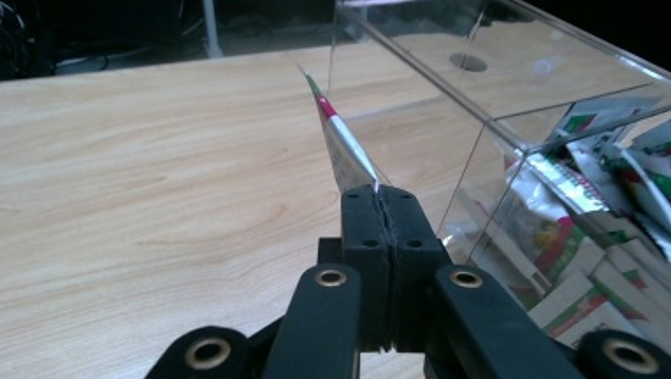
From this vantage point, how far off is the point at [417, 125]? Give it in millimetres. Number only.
229
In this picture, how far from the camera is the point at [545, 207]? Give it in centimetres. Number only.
17.6
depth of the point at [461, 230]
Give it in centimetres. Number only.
21.8
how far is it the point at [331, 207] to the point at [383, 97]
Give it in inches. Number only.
3.4
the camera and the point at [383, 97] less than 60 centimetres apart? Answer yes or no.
yes
